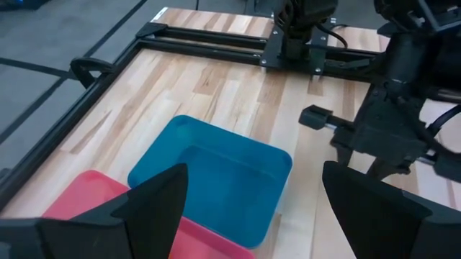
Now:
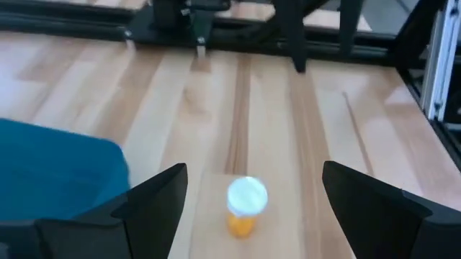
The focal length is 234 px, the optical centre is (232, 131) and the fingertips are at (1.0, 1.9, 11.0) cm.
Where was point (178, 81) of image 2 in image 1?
[300, 101]
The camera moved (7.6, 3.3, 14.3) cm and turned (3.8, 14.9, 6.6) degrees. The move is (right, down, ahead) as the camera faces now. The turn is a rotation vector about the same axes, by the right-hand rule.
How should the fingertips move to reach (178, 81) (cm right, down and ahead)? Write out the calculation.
In image 1: (300, 101)
Lens distortion: small
Without the rotation = (300, 101) rotated by (-3.8, -14.9, -6.6) degrees = (234, 114)
Shift in x = 234 − 178 = 56 px
Pixels from centre = 234 − 232 = 2 px
Depth = (focal length × move right − pixels from centre × move ahead) ÷ shift = (234 × 7.6 − 2 × 14.3) ÷ 56 = (1778.4 − 28.6) ÷ 56 = 1749.8 ÷ 56 = 31.2 cm
Right of the camera = (x − centre x) × depth ÷ focal length = (178 − 232) × 31.2 ÷ 234 = -7.2 cm
Down from the camera = (y − centre y) × depth ÷ focal length = (81 − 131) × 31.2 ÷ 234 = -6.7 cm
Offset = (right, down, depth) − fingertips = (-7.2, -6.7, 31.2) − (1.0, 1.9, 11.0) = (-8.2, -8.6, 20.2) cm
Between the fingers? no
